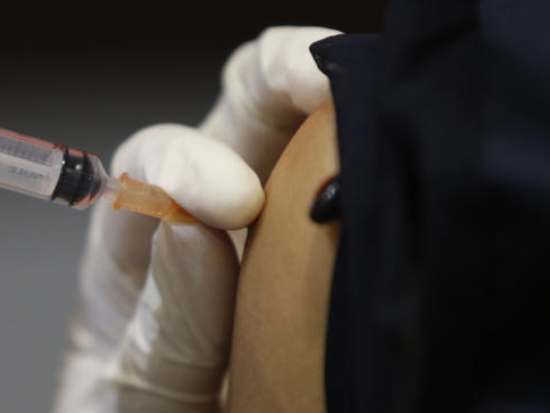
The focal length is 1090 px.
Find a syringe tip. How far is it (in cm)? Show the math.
Location: (150, 201)
Opposite edges: (119, 188), (199, 222)
Size in pixels = √((199 − 119)² + (222 − 188)²) = 87 px
Actual size ≈ 1.7 cm
Depth = focal length × actual size ÷ size in pixels = 1090 × 1.7 ÷ 87 = 21.3 cm
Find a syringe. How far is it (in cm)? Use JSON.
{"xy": [0, 158], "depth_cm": 20.8}
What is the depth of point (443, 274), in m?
0.147
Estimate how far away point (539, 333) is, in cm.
14.9
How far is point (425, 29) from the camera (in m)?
0.157
